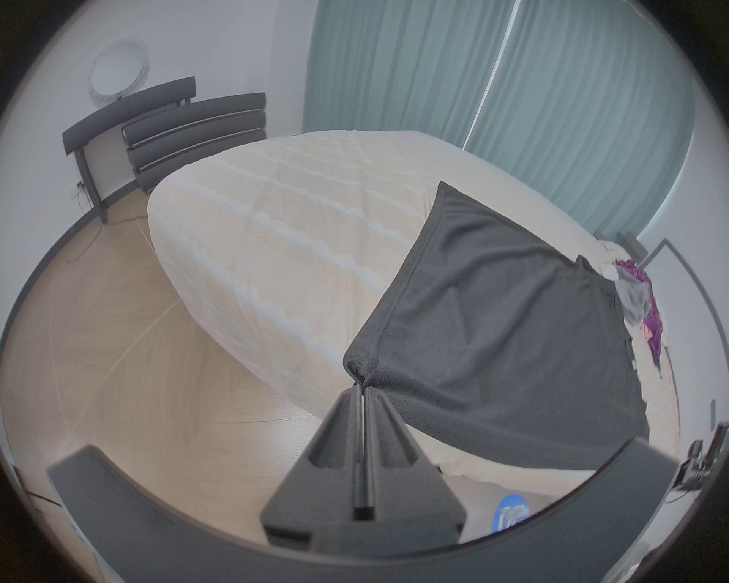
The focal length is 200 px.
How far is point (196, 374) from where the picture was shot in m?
0.436

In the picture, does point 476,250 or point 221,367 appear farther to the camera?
point 221,367

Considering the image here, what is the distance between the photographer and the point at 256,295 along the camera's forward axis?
0.162m

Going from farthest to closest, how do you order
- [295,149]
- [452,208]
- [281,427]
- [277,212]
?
[281,427]
[295,149]
[452,208]
[277,212]

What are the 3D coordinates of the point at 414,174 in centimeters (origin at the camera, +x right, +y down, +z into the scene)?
(10.6, -25.2, 37.7)

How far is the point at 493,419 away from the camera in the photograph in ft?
0.377

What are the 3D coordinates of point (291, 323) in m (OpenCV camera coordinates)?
(-0.060, 0.026, 0.154)

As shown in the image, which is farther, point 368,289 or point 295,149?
point 295,149

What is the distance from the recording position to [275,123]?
152.7cm

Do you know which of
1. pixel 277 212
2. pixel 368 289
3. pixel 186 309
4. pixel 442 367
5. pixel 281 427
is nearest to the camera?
pixel 442 367

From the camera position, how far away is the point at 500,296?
19.7 centimetres

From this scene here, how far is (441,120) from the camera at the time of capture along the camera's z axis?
1152 millimetres

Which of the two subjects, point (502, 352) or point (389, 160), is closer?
point (502, 352)

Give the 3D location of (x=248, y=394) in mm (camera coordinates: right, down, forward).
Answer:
(-314, 278, 448)

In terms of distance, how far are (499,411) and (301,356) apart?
0.168 metres

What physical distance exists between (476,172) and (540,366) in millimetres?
732

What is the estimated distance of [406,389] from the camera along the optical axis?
122 millimetres

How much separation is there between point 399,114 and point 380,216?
173.2 centimetres

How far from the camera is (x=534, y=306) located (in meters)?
0.202

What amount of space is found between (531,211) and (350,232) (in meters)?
0.636

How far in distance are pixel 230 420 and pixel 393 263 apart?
1.849ft

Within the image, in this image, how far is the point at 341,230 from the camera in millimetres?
212
